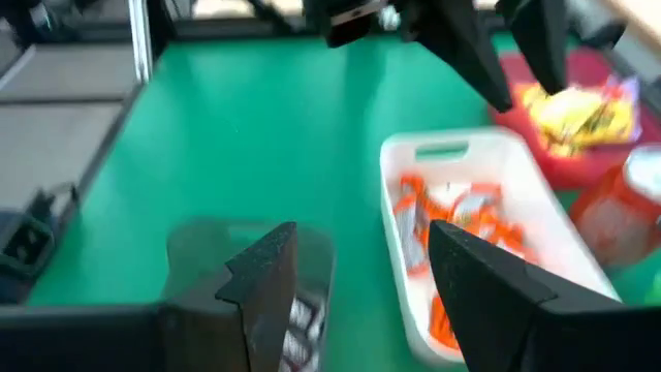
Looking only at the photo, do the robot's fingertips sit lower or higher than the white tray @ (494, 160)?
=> Lower.
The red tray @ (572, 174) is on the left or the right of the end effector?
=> Right.
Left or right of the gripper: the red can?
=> Right.
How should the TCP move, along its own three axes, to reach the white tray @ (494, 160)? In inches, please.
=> Right: 6.2 in, then down: 1.6 in, then forward: 9.2 in.
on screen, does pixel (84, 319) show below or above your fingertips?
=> Below.
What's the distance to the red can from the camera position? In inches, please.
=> 9.8 in.
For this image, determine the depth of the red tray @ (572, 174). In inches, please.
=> 13.4 in.
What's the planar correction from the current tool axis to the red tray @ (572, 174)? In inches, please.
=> Right: 9.4 in, then down: 2.1 in.
